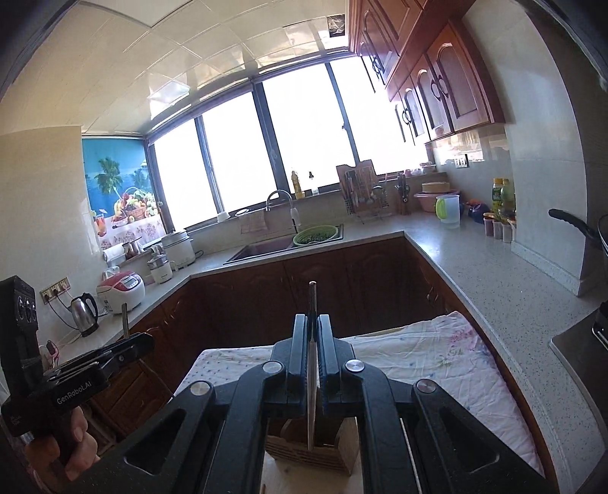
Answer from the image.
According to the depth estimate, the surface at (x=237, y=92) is 1.66 metres from the camera.
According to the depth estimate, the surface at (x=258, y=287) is 1.46 metres from the camera.
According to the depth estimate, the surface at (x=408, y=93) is 1.06 metres from the camera.
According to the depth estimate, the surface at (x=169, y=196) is 2.12 metres from the camera.
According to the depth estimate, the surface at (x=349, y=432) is 0.24 metres from the camera.
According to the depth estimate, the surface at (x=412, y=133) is 1.27 metres from the camera.
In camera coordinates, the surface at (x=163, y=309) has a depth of 1.20 metres.
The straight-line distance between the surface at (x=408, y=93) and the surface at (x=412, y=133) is 0.29 metres.
